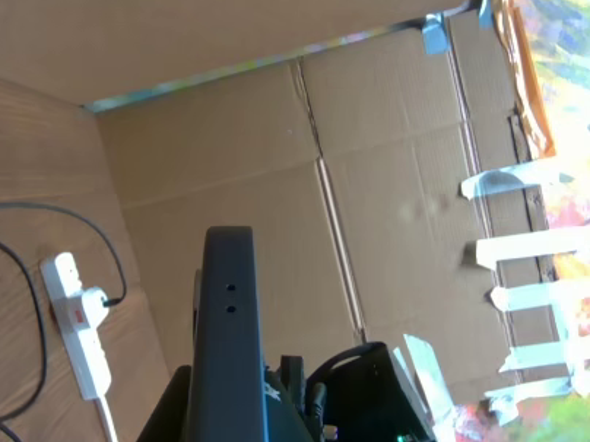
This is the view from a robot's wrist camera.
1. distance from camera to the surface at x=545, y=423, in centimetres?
Roughly 108.6cm.
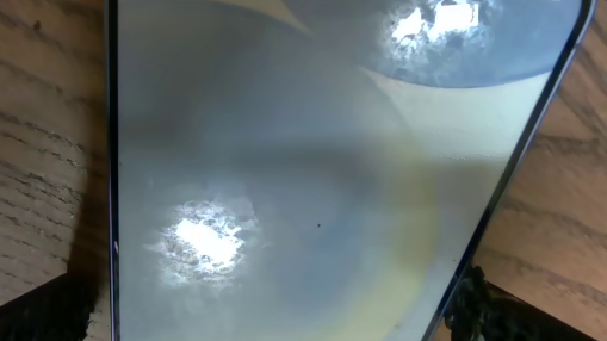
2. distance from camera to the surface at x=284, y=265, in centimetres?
Roughly 9.2cm.
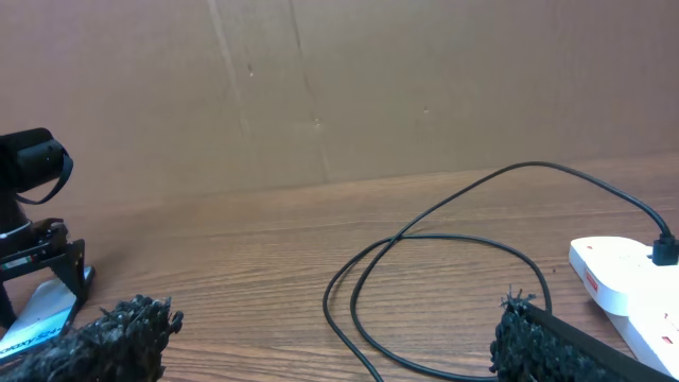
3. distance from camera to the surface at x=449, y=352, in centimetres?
Roughly 29.3cm.
